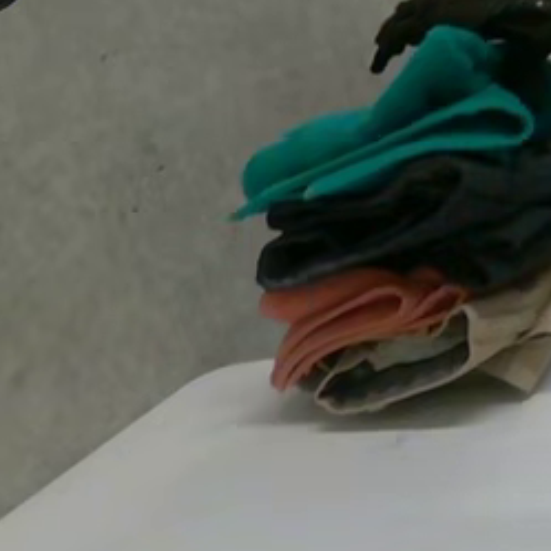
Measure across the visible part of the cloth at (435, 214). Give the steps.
Actual span ≈ 8.0 cm
Endpoints: (430, 158), (441, 272)
Span in pixels = sqrt((441 - 430)^2 + (272 - 158)^2) = 115 px
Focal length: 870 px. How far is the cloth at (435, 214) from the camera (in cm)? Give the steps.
Depth = focal length * actual span / span in pixels = 870 * 8.0 / 115 = 60.5 cm
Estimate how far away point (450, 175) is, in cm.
58.7
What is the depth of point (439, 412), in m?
0.63
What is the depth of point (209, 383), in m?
0.98
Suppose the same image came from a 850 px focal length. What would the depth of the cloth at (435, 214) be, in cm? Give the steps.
Depth = focal length * actual span / span in pixels = 850 * 8.0 / 115 = 59.1 cm
